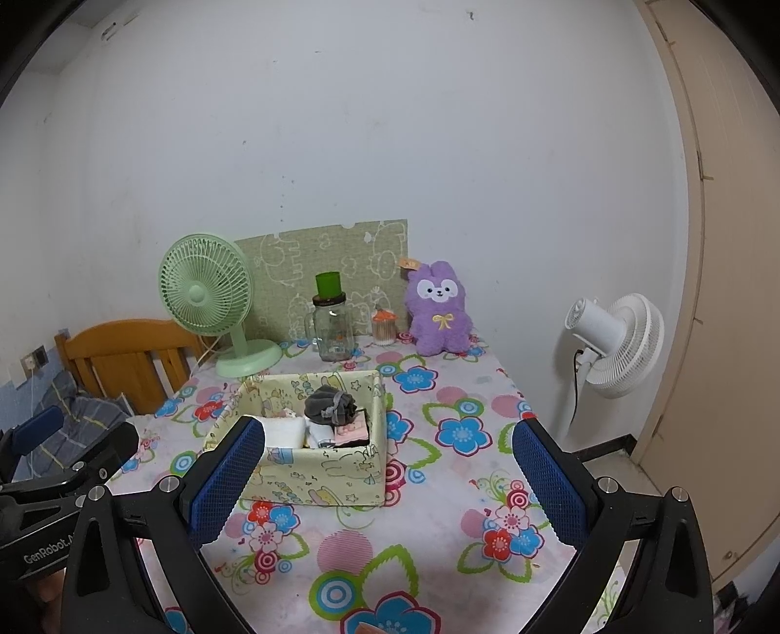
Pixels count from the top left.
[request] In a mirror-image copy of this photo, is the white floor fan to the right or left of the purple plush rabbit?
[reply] Left.
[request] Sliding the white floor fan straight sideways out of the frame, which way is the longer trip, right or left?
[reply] Left.
